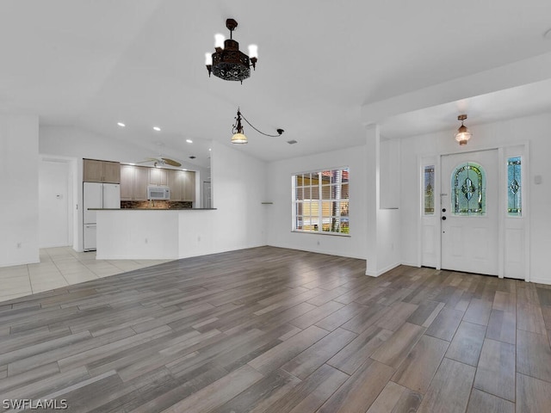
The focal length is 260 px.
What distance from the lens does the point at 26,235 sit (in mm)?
5496

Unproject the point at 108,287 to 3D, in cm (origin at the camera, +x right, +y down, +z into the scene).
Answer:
(-247, 120, 385)

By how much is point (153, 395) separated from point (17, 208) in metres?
6.04

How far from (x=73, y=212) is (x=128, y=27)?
20.0 ft

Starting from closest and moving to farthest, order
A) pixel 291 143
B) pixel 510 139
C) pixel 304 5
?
pixel 304 5 < pixel 510 139 < pixel 291 143

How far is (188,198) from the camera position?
909 cm

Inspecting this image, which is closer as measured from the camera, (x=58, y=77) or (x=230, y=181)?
(x=58, y=77)

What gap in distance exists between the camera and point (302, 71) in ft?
11.9

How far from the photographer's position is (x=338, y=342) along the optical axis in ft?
7.42

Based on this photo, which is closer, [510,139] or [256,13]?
[256,13]

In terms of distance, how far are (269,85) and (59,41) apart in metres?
2.85

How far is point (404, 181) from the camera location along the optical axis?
5254mm

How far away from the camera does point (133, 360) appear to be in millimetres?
2023

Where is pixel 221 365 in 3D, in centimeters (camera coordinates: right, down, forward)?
(-40, 119, 195)

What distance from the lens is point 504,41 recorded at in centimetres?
269

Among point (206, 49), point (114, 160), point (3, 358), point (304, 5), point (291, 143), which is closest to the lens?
point (3, 358)

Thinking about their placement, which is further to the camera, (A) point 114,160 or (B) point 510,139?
(A) point 114,160

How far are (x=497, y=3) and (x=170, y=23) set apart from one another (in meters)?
3.39

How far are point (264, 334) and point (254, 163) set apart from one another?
593 centimetres

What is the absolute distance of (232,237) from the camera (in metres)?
7.20

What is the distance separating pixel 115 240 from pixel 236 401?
5.60 meters

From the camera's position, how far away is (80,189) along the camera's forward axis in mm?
6938

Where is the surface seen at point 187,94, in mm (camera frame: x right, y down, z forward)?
(-1604, -2043, 4738)
